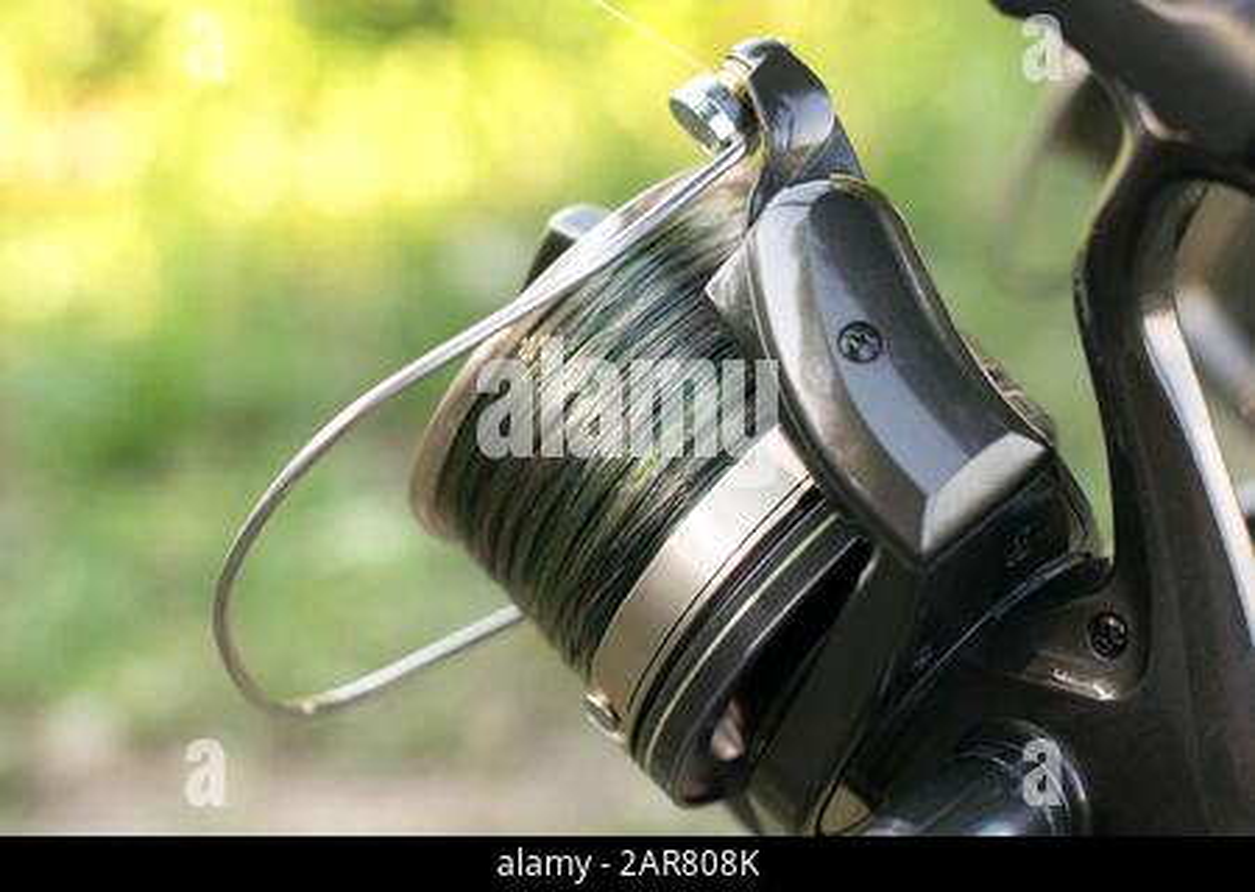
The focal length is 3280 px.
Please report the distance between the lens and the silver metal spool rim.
Around 36.8 cm
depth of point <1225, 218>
Around 41.4 cm
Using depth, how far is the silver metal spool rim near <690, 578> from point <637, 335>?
Around 3.2 cm
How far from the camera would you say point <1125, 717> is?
Around 36.1 cm
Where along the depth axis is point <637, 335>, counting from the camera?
Around 38.3 cm
